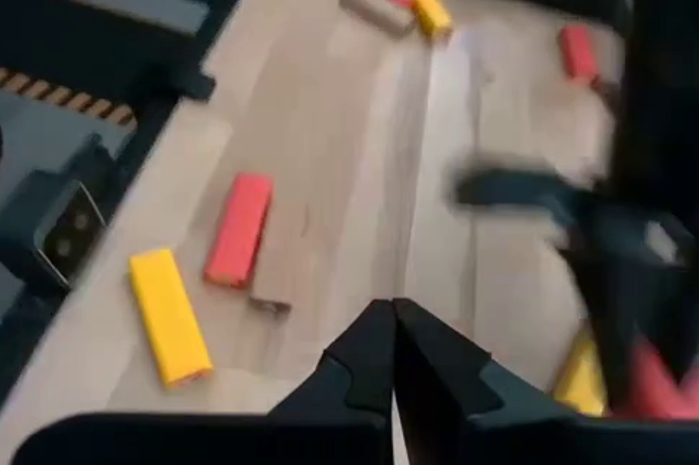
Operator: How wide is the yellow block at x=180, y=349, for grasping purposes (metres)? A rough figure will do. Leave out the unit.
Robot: 0.02
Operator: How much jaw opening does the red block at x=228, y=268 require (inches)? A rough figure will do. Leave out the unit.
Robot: 1
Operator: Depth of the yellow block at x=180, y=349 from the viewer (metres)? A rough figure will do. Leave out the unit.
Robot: 0.23
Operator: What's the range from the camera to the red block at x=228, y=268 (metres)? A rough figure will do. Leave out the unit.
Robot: 0.26
